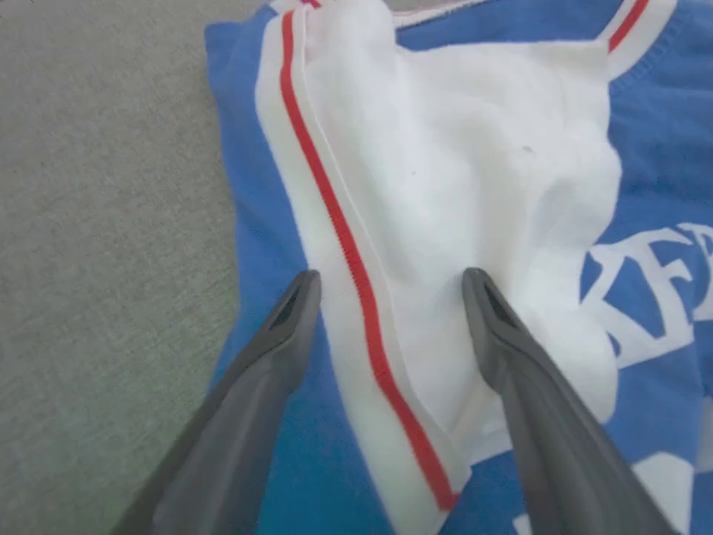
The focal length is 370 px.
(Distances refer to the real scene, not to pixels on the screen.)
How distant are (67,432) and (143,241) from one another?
5.2 cm

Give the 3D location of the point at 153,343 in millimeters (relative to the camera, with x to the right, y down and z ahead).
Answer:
(-54, 20, 99)

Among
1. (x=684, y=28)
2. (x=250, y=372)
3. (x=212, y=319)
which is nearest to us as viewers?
(x=250, y=372)

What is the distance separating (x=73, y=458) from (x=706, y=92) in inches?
9.02

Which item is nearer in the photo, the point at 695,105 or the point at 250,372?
the point at 250,372

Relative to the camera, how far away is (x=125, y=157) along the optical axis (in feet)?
0.39

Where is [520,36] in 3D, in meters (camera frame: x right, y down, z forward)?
(0.066, -0.094, 0.138)

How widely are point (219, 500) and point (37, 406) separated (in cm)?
7.1

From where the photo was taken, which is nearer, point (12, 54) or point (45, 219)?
point (45, 219)

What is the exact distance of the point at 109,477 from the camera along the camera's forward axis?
3.53 inches

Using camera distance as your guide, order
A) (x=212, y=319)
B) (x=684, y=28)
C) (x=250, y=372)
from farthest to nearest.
(x=684, y=28), (x=212, y=319), (x=250, y=372)

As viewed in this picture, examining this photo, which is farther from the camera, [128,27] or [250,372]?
[128,27]

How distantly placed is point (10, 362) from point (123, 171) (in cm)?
6.1

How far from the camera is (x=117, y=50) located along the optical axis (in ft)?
0.44

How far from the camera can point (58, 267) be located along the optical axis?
0.10 metres

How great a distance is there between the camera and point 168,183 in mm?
115

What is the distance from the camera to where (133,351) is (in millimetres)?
99

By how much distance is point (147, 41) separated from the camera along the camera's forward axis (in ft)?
0.45

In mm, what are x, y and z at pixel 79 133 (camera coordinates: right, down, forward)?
(-92, -45, 121)

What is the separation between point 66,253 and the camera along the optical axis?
10.7 centimetres

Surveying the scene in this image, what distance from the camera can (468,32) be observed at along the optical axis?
0.14 m

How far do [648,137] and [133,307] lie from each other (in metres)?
0.17

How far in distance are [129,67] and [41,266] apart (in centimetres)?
7.8
